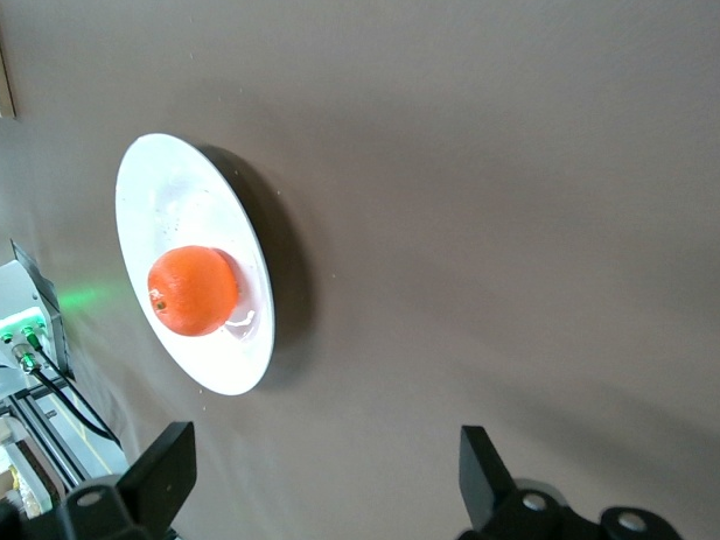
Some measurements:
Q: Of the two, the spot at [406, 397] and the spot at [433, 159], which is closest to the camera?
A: The spot at [433, 159]
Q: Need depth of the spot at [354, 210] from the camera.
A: About 27.6 cm
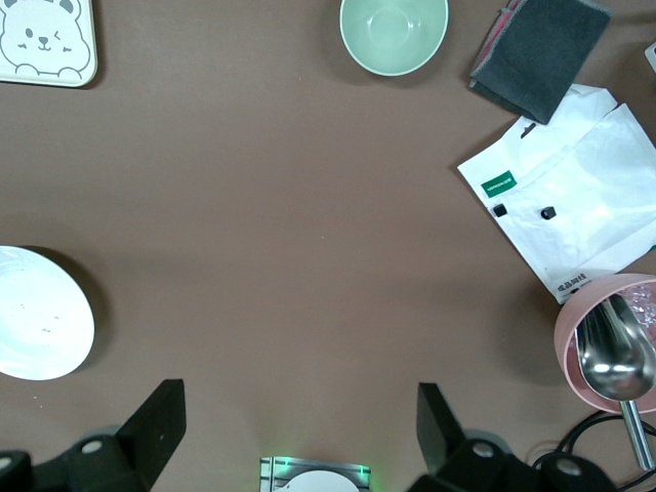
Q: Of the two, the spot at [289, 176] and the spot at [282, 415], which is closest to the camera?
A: The spot at [289, 176]
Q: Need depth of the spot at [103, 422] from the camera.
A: About 68.7 cm
